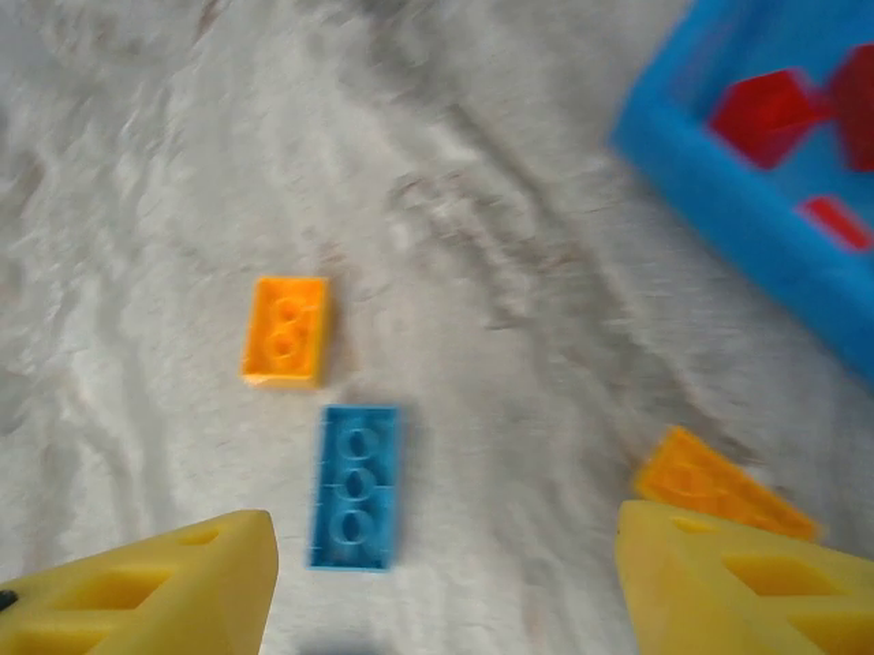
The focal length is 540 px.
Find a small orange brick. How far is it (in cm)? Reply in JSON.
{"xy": [287, 330], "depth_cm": 23.7}
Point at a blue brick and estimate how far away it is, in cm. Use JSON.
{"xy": [355, 485], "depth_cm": 21.3}
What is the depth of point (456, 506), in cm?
22.9
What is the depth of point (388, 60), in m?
0.324
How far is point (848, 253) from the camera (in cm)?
20.6
